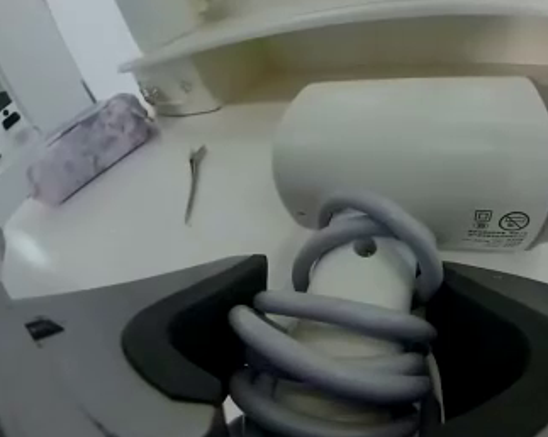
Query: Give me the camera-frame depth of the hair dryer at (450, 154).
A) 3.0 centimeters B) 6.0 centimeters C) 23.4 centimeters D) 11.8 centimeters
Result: B) 6.0 centimeters
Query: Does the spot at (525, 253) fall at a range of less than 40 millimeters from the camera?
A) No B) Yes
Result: A) No
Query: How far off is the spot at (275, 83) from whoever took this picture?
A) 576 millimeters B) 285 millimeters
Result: B) 285 millimeters
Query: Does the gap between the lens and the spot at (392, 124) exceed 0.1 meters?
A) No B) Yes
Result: A) No
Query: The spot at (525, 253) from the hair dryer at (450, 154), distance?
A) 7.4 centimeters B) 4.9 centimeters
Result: A) 7.4 centimeters
